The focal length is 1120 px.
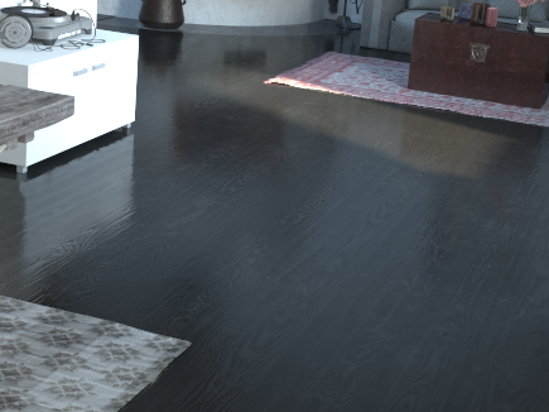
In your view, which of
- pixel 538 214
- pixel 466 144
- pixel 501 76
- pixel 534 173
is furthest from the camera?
pixel 501 76

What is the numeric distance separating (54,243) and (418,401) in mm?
1673

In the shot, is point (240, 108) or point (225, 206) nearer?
point (225, 206)

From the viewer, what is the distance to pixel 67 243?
14.3 ft

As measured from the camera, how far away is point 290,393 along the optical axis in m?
3.33

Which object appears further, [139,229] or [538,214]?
[538,214]

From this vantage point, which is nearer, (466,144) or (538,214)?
(538,214)

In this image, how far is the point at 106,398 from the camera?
3203 millimetres

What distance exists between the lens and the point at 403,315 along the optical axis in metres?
3.95

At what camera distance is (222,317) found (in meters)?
3.81

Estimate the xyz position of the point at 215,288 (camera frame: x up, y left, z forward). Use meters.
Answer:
(-0.29, 0.21, 4.04)

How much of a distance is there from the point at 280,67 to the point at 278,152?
2305 millimetres

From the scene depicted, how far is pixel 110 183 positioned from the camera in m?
5.11

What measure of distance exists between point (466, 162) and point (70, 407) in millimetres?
3346

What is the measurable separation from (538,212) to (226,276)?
5.82 ft

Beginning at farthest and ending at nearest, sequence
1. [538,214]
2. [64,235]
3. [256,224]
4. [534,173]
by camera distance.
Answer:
[534,173] → [538,214] → [256,224] → [64,235]

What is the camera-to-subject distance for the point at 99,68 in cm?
555

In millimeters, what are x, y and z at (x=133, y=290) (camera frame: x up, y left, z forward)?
(-293, 496, 3970)

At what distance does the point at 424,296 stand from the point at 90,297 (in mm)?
1211

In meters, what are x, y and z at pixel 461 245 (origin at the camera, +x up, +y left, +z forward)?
(-0.17, -0.78, 4.69)

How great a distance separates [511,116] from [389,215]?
7.93 ft

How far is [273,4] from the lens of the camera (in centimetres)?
983

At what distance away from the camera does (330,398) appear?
3318 millimetres
